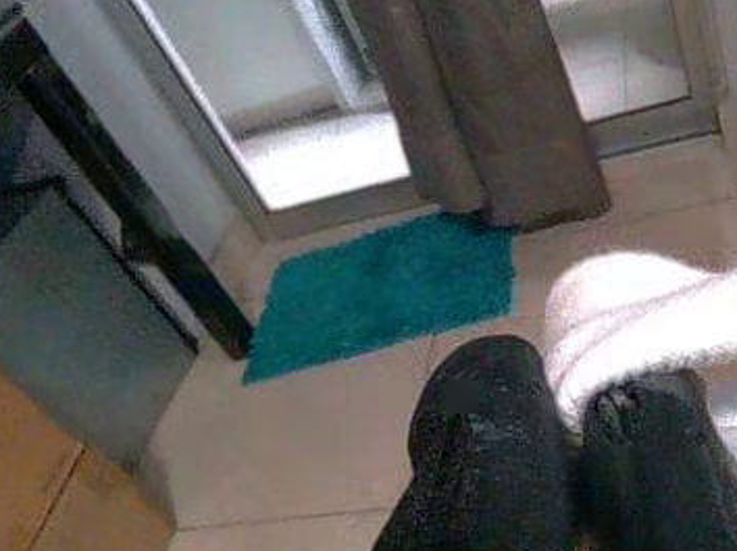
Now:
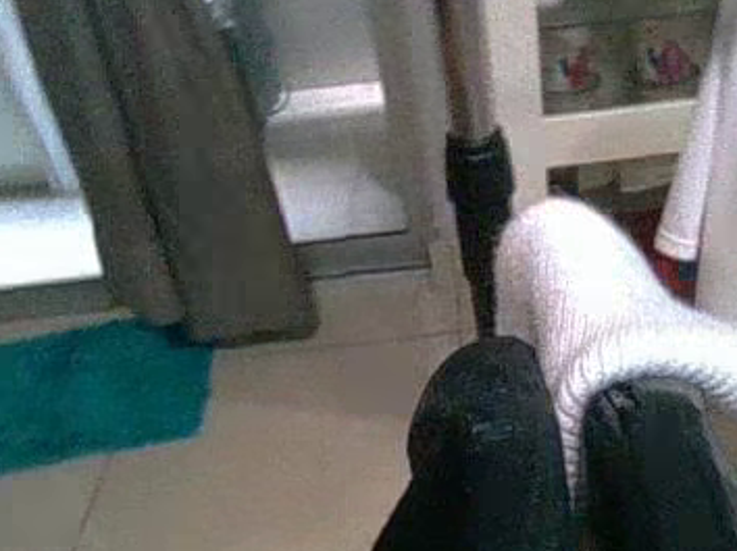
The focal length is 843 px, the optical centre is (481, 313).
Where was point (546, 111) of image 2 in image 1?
out of view
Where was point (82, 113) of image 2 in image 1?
[383, 18]
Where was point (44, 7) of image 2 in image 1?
out of view
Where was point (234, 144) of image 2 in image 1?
[523, 26]
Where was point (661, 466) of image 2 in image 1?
on the gripper
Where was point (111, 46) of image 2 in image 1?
out of view
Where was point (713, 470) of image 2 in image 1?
on the gripper
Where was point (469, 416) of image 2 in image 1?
on the gripper
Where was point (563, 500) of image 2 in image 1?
on the gripper
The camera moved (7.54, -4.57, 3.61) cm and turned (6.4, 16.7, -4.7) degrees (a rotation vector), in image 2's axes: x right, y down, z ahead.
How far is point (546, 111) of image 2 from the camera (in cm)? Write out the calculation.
Same point in image 1: out of view, so can't triangulate
Depth by eye: about 92.3 cm
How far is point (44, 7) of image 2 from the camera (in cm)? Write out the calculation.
Same point in image 1: out of view, so can't triangulate
Depth by eye: about 100.6 cm
